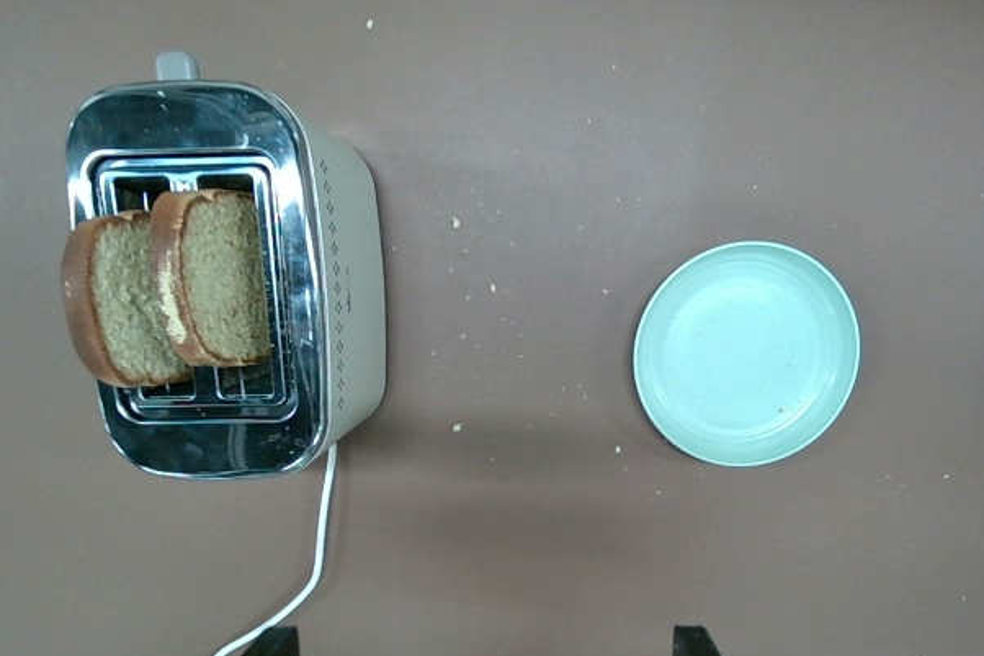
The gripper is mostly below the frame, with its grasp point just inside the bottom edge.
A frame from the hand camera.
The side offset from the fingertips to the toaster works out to 19.7 cm to the left.
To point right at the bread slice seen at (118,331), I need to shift 22.8 cm to the left and 8.4 cm up.
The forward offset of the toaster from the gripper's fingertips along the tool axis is 22.7 cm.
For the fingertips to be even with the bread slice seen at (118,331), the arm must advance 20.8 cm.
